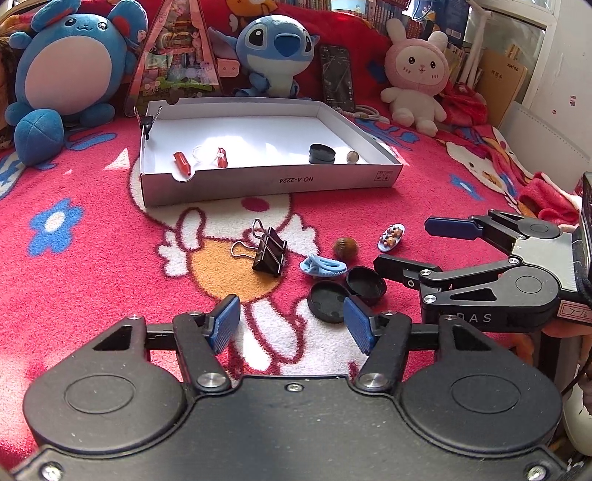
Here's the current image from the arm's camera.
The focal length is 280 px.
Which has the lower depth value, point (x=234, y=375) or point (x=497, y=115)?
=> Point (x=234, y=375), it seems.
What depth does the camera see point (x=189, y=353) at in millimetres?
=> About 71 mm.
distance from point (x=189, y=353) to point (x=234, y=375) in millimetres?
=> Best guess: 81 mm.
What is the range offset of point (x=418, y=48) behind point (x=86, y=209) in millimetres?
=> By about 296 mm.
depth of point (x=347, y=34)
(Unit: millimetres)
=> Roughly 510 mm from the viewpoint.
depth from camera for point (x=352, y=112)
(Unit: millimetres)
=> Point (x=352, y=112) sits about 579 mm away.
